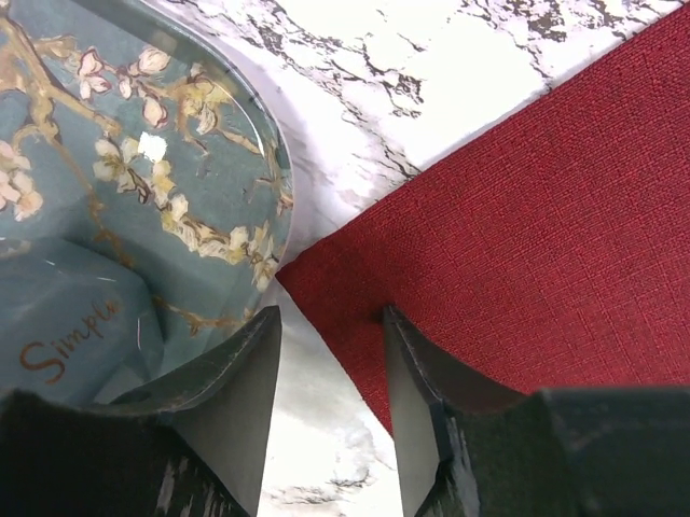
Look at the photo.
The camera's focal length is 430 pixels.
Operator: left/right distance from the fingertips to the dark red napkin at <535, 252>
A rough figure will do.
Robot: Right by 7 cm
